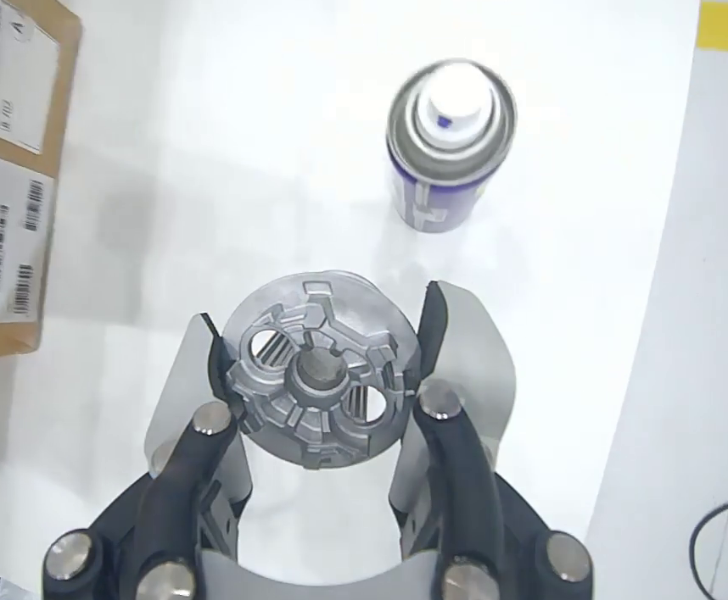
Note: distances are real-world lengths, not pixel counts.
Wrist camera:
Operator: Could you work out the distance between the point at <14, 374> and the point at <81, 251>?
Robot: 103 mm
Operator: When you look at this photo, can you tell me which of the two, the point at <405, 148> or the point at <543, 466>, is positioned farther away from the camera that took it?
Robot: the point at <543, 466>
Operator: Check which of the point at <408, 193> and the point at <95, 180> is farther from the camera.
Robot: the point at <95, 180>
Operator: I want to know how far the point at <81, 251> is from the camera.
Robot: 261 mm
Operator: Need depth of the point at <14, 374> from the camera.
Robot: 269 mm
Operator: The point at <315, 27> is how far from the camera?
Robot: 239 mm
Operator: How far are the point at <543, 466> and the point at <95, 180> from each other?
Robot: 327 mm
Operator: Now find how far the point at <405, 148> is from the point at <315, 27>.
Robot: 157 mm
